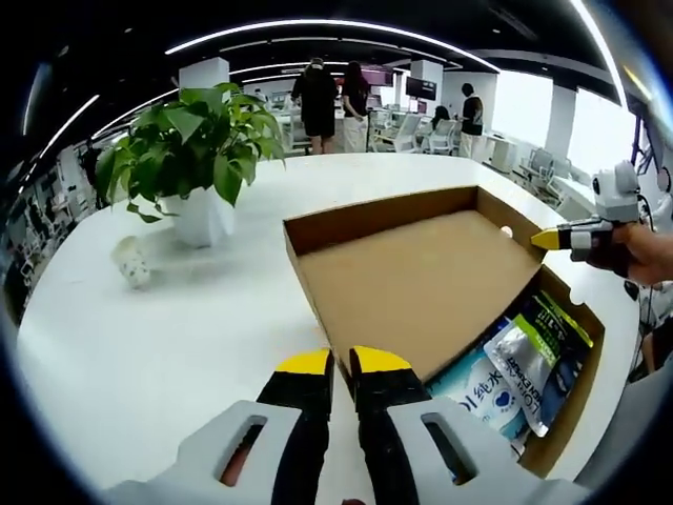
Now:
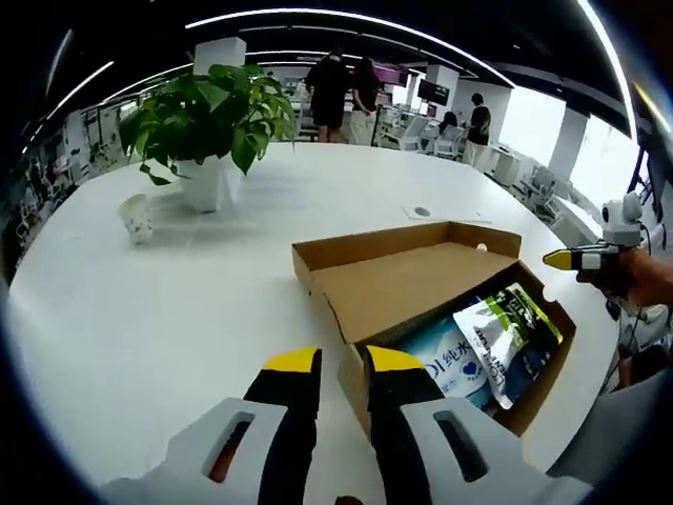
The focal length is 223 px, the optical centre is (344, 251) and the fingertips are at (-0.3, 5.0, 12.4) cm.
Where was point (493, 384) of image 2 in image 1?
[528, 412]
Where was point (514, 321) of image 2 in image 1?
[545, 336]
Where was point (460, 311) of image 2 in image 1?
[490, 340]
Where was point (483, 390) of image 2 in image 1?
[516, 420]
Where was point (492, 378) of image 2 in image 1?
[527, 406]
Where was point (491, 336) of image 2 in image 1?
[524, 361]
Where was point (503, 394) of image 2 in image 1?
[538, 421]
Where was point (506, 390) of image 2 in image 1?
[541, 417]
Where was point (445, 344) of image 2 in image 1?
[475, 377]
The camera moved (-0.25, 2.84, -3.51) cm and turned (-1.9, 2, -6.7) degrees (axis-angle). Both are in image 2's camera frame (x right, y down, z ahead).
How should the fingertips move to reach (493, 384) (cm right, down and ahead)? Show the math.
Same point in image 1: (528, 412)
Lens distortion: too large to triangulate
Estimated depth ≈ 14.4 cm
Right of the camera ≈ 13.9 cm
Down from the camera ≈ 12.3 cm
From the fingertips = (right, down, depth) - fingertips = (13.9, 12.3, 14.4) - (-0.3, 5.0, 12.4) = (14.2, 7.3, 2.0) cm
If I closed now, would that point be between the fingertips? no
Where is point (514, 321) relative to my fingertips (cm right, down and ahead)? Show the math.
Same point in image 1: (545, 336)
Lens distortion: too large to triangulate
Estimated depth ≈ 19.7 cm
Right of the camera ≈ 20.2 cm
Down from the camera ≈ 8.3 cm
From the fingertips = (right, down, depth) - fingertips = (20.2, 8.3, 19.7) - (-0.3, 5.0, 12.4) = (20.5, 3.3, 7.3) cm
If I closed now, would that point be between the fingertips? no
